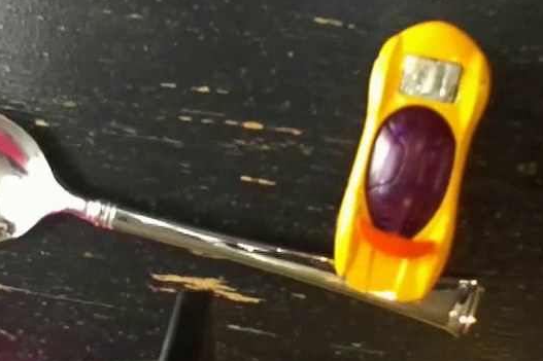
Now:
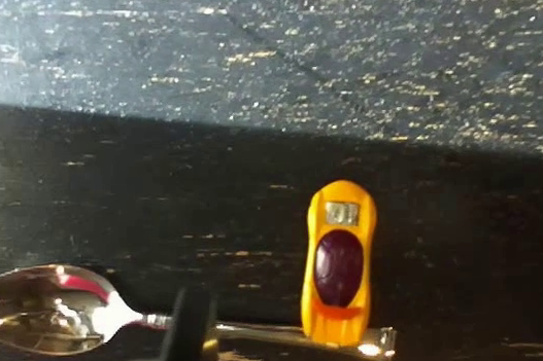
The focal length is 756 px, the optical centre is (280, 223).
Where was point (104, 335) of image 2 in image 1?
[18, 224]
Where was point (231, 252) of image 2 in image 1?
[235, 121]
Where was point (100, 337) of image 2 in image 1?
[11, 226]
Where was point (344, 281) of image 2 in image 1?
[415, 195]
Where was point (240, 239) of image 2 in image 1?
[253, 101]
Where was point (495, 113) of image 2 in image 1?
out of view
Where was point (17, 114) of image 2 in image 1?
out of view
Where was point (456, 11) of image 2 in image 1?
out of view
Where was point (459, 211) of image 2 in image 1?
out of view
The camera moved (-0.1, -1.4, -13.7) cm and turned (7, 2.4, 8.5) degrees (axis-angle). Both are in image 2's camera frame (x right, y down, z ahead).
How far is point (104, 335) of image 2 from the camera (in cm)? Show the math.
In image 1: (18, 224)
Lens distortion: small
Corrected for the turn = (18, 224) rotated by (-7, -2.4, -8.5) degrees = (-11, 360)
Parallax in x = -11 − 104 = -115 px
Pixels from centre = -11 − 280 = -291 px
Depth = (focal length × move right − pixels from centre × move ahead) / parallax = (756 × (-0.1) − (-291) × (-13.7)) / (-115) = (-75.6 − 3986.7) / (-115) = -4062.3 / (-115) = 35.3 cm
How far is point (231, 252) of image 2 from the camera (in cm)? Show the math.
In image 1: (235, 121)
Lens distortion: small
Corrected for the turn = (235, 121) rotated by (-7, -2.4, -8.5) degrees = (196, 224)
Parallax in x = 196 − 231 = -35 px
Pixels from centre = 196 − 280 = -84 px
Depth = (focal length × move right − pixels from centre × move ahead) / parallax = (756 × (-0.1) − (-84) × (-13.7)) / (-35) = (-75.6 − 1150.8) / (-35) = -1226.4 / (-35) = 35.0 cm
